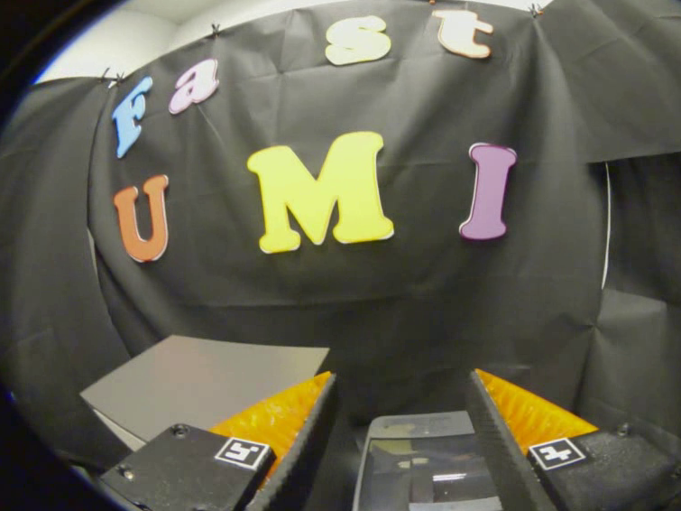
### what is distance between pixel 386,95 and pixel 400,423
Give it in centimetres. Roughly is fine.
74 cm

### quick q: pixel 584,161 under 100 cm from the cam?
yep

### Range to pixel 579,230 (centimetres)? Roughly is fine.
53 cm

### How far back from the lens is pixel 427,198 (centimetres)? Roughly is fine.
62 cm

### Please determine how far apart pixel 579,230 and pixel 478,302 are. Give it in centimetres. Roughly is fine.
35 cm

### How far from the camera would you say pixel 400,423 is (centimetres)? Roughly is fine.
35 cm

